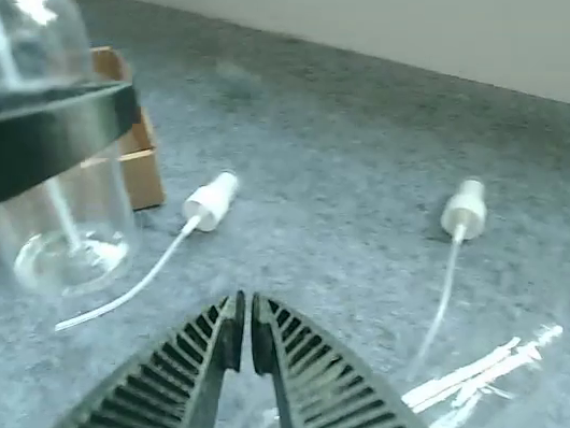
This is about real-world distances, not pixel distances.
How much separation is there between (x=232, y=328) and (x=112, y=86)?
0.069m

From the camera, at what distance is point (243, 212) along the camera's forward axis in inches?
12.04

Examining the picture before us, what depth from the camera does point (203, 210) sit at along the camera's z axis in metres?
0.281

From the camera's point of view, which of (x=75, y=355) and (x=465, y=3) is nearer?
(x=75, y=355)

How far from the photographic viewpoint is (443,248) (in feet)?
0.943

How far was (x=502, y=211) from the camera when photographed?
0.312m

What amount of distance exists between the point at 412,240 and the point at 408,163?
0.247 ft

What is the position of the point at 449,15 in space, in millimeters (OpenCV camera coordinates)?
(139, -168, 412)

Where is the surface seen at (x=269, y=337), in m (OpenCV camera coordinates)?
(-0.004, 0.029, 0.115)

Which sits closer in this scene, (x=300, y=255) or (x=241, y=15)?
(x=300, y=255)

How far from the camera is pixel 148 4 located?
0.544 meters

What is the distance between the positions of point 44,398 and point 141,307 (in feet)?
0.193

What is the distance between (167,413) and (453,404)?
17.2 cm

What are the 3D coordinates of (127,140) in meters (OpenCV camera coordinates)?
(-0.114, -0.053, 0.351)

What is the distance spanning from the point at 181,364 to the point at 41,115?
0.061 m

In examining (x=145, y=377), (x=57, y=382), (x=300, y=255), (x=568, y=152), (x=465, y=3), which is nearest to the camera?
(x=145, y=377)

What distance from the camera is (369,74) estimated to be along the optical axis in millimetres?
438

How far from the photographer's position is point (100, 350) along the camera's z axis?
0.235 meters

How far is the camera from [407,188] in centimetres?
32.6

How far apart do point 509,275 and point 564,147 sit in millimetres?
145

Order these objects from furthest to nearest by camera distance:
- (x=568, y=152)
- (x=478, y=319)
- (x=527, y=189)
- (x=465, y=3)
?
(x=465, y=3)
(x=568, y=152)
(x=527, y=189)
(x=478, y=319)

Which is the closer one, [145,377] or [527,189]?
[145,377]

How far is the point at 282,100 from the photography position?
0.404 m
